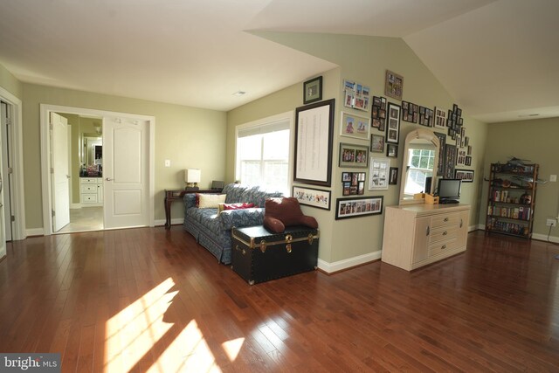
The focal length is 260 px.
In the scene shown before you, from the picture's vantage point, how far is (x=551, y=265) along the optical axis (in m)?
3.75

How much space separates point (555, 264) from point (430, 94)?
3.09 meters

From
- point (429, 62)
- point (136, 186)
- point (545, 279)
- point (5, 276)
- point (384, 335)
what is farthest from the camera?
point (136, 186)

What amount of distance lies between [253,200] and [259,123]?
134cm

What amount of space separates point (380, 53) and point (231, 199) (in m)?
3.16

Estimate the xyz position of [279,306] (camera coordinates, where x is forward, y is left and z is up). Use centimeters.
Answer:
(238, 0, -109)

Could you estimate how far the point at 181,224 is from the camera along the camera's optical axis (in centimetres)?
529

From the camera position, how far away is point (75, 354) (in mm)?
1683

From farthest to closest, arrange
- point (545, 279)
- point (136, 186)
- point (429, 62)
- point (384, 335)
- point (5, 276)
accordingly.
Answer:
point (136, 186) → point (429, 62) → point (545, 279) → point (5, 276) → point (384, 335)

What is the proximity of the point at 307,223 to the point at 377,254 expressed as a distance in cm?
125

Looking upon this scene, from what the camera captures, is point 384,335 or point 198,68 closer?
point 384,335

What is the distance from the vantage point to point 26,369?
157cm

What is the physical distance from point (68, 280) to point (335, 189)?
9.87ft

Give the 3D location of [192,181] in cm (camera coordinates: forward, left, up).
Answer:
(510, 169, 10)

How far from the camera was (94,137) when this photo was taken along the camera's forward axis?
23.6ft

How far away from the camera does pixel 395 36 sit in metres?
3.50

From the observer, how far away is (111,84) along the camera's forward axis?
3.93 m

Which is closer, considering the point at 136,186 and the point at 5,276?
the point at 5,276

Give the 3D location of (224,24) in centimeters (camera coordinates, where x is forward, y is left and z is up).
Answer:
(224, 47, 138)

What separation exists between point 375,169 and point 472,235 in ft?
11.9

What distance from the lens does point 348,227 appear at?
10.8 ft

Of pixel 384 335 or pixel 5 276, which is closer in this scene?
pixel 384 335

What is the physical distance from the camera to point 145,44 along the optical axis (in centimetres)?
262
